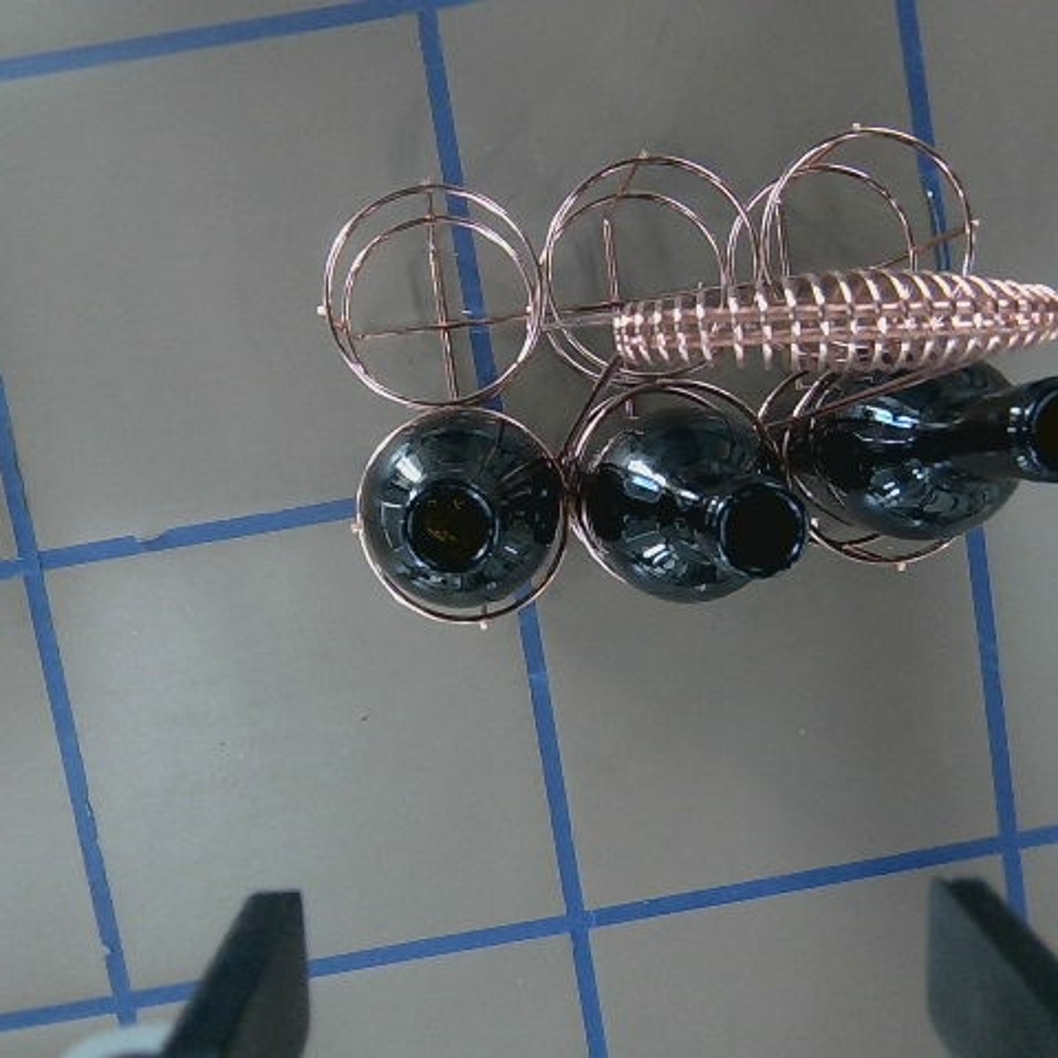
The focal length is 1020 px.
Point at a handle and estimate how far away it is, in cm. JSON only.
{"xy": [838, 325], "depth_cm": 19.8}
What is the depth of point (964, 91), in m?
0.514
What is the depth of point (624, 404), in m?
0.519
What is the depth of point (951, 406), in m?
0.335
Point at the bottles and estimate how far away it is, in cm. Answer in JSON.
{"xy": [693, 512], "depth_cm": 31.2}
